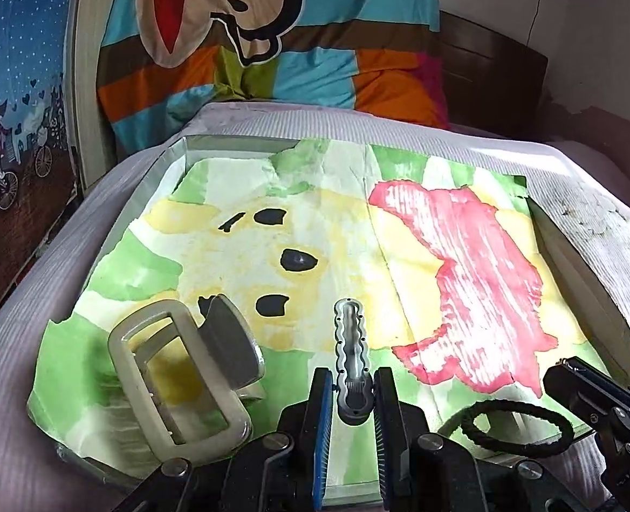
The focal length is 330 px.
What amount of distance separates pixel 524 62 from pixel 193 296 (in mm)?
1797

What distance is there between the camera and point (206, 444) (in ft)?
0.30

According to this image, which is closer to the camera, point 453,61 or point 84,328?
point 84,328

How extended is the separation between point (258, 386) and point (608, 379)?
0.18 m

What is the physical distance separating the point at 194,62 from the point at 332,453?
115.1 centimetres

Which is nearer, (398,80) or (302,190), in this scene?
(302,190)

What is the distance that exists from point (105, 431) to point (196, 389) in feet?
0.14

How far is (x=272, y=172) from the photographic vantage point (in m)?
0.26

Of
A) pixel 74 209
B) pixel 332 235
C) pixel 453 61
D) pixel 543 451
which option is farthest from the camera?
pixel 453 61

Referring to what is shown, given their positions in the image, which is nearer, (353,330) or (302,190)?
(353,330)

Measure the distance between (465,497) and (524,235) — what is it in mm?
294

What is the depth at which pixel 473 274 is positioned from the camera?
9.10 inches

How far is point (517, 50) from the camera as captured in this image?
46.04 inches

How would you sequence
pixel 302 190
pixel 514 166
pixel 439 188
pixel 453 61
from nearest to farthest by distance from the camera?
pixel 302 190 → pixel 439 188 → pixel 514 166 → pixel 453 61

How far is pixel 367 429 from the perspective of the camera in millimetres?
129

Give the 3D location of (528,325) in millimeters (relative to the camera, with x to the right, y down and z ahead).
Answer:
(153, 47, 198)

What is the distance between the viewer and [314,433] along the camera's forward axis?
0.251 ft

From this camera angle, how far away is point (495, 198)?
291 mm

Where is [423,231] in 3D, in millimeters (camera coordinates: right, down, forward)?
(86, -21, 255)

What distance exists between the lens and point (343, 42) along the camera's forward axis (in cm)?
104.5

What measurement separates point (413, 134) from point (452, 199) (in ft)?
0.48

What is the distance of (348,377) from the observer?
0.11 m

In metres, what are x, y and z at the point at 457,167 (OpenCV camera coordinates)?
(0.135, -0.089, 0.292)
